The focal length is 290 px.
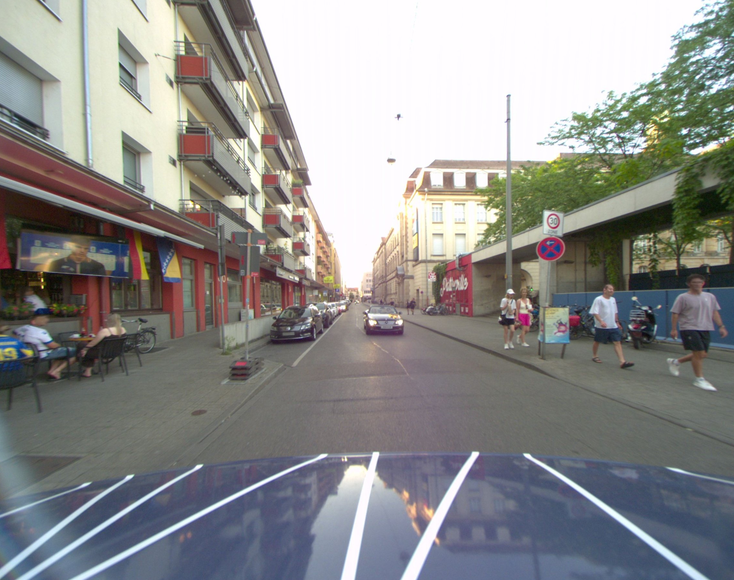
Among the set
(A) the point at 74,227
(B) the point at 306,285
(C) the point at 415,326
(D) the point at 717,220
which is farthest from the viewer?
(B) the point at 306,285

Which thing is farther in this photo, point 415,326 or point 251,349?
point 415,326

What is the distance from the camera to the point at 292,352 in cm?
1023

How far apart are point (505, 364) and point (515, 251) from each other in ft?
36.1

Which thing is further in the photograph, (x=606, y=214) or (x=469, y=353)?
(x=606, y=214)

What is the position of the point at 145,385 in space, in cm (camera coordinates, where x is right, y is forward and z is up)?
(-442, 595, -192)

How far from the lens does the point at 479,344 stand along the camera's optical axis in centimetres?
1018

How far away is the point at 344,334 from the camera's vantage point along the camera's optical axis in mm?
14792

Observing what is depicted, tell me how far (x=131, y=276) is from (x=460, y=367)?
907 cm

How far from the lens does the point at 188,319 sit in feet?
38.4

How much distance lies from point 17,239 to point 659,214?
1728cm

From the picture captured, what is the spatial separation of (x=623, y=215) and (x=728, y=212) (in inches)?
118

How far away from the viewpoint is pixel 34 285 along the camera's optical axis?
34.5 ft

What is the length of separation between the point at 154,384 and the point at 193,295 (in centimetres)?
686

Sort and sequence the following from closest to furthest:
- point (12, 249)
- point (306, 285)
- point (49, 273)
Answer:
1. point (12, 249)
2. point (49, 273)
3. point (306, 285)

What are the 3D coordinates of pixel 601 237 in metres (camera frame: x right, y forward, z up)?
(9.60, 11.78, 2.14)

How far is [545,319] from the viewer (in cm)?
677

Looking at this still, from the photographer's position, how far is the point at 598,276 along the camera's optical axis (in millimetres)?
14055

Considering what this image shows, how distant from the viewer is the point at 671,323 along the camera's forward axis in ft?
16.5

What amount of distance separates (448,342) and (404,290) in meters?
38.2

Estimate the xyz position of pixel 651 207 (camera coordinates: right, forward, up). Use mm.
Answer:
(8687, 8786, 2494)

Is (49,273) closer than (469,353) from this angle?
Yes

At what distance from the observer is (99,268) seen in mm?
7084
